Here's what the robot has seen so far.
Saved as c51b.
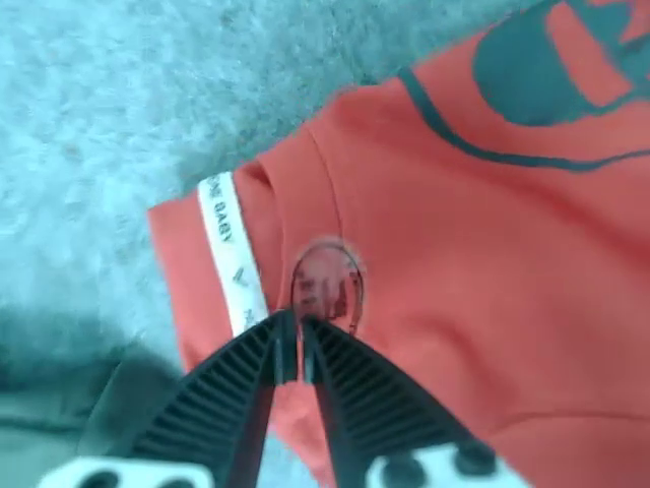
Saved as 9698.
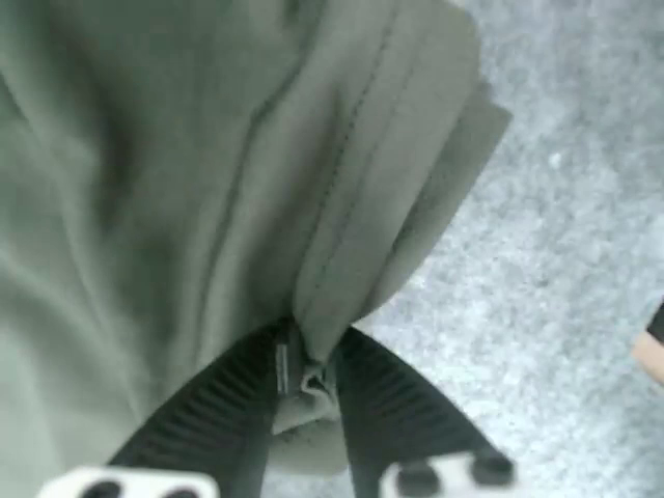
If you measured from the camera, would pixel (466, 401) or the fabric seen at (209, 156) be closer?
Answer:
the fabric seen at (209, 156)
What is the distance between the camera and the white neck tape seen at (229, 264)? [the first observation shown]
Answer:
14.5 cm
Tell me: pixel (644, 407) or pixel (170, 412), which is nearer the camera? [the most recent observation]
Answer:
pixel (170, 412)
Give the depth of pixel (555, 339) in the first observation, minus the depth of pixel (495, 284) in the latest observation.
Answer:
2.1 cm
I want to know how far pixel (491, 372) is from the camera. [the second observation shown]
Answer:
13.9 cm
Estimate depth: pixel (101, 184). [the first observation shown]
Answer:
16.3 cm
